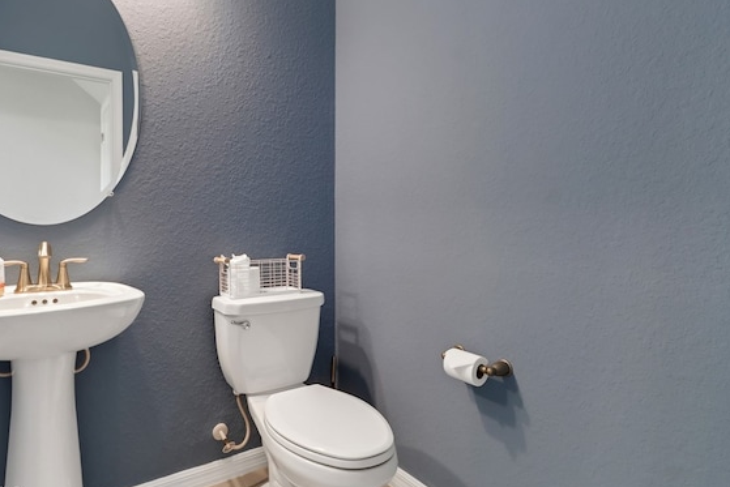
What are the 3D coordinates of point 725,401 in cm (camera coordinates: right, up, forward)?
(70, -31, 82)

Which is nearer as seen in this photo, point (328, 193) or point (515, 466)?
point (515, 466)

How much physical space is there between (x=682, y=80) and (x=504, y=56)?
0.46m

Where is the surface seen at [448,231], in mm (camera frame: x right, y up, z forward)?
(280, 41, 1362)

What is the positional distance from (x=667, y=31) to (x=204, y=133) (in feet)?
4.74

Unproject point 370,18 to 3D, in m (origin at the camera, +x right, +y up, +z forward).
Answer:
(0.02, 0.95, 1.66)

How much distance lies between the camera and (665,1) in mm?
870

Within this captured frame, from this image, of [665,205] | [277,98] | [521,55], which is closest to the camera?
[665,205]

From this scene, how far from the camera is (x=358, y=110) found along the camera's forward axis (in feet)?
5.72

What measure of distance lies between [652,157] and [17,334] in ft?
5.02

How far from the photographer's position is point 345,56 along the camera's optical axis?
1.81 meters

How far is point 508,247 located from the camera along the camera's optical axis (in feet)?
3.90

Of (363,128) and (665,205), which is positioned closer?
(665,205)

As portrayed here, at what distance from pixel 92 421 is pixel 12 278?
547 millimetres

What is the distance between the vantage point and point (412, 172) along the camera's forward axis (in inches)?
58.5

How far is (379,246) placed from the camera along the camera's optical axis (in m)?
1.64

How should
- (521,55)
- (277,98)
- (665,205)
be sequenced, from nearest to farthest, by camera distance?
(665,205)
(521,55)
(277,98)

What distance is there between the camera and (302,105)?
178 cm

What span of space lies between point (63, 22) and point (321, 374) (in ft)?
5.55

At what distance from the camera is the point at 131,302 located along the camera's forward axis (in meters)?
1.11

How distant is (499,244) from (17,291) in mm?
1456

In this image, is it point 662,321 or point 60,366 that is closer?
point 662,321

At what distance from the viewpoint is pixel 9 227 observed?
3.99 feet
